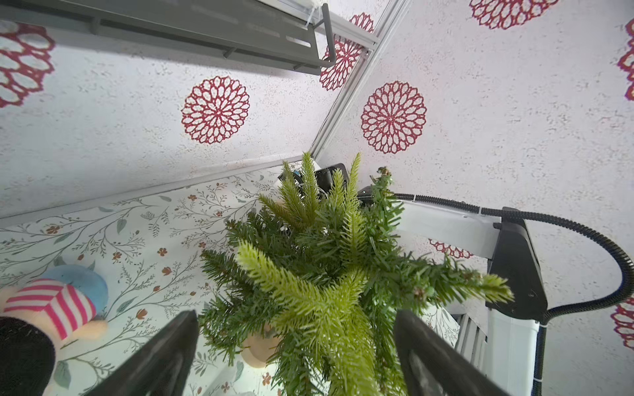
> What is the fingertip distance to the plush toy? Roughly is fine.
367 mm
